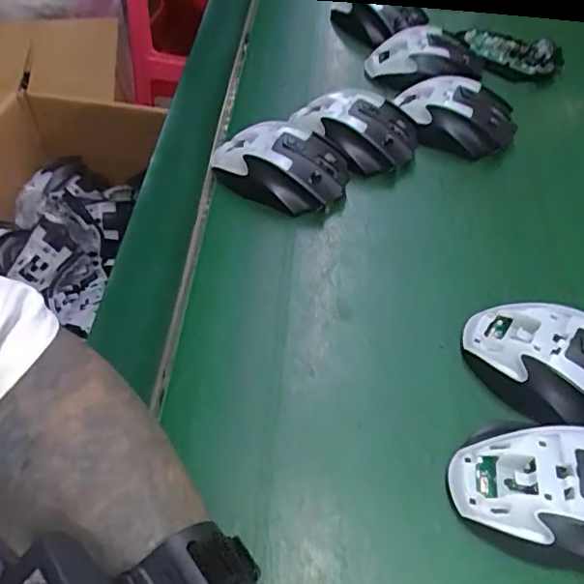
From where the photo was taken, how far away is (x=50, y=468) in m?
0.226

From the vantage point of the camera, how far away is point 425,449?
321 millimetres

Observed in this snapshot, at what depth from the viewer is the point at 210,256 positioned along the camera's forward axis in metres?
0.417

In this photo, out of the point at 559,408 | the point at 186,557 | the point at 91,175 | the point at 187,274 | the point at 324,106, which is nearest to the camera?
the point at 186,557

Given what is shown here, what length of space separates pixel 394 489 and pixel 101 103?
66.0 centimetres

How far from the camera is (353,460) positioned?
315 millimetres

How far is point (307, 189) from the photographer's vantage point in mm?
425

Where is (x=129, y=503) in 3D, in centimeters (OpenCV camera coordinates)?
(-6.7, 8.7, 22.4)

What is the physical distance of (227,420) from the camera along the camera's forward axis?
328 millimetres

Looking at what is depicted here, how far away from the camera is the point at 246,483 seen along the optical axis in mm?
302

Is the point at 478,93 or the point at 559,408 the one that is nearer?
the point at 559,408

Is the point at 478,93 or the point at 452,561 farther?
the point at 478,93

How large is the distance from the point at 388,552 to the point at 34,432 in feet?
0.611

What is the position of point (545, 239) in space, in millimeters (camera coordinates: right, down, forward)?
(209, -43, 446)

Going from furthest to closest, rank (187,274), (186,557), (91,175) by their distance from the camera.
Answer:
(91,175) → (187,274) → (186,557)

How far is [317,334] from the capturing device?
36.8cm

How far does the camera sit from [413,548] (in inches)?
11.29

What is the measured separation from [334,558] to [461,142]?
0.364 metres

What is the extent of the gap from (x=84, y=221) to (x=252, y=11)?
1.133ft

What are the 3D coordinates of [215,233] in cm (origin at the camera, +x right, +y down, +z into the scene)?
(-6.0, -4.6, 42.7)

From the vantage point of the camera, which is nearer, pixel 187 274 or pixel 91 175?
pixel 187 274

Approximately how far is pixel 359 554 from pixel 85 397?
161mm

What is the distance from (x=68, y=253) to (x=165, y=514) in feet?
1.720
